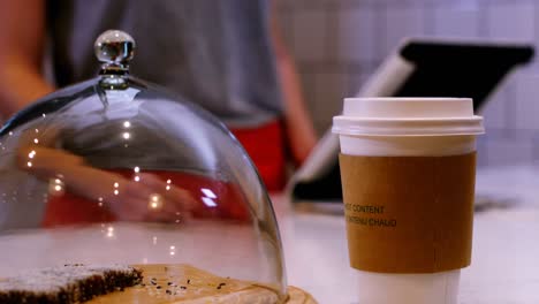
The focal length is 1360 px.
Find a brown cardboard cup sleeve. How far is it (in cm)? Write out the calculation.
Pixel: (409, 212)
Endpoints: (344, 209), (472, 215)
Apparent size = √((472 − 344)² + (215 − 209)²) = 128 px
Physical size ≈ 7.9 cm
Distance = focal length × physical size ÷ apparent size = 1360 × 7.9 ÷ 128 = 83.9 cm
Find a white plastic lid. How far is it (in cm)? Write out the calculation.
Pixel: (408, 116)
Endpoints: (333, 118), (481, 118)
Apparent size = 481 − 333 = 148 px
Physical size ≈ 9.1 cm
Distance = focal length × physical size ÷ apparent size = 1360 × 9.1 ÷ 148 = 83.6 cm
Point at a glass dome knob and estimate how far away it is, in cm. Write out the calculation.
Pixel: (114, 51)
Endpoints: (113, 74), (115, 30)
Apparent size = √((115 − 113)² + (74 − 30)²) = 44 px
Physical size ≈ 2.9 cm
Distance = focal length × physical size ÷ apparent size = 1360 × 2.9 ÷ 44 = 89.6 cm
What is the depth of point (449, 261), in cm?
83.9
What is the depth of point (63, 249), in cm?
91.7
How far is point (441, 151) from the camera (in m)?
0.832
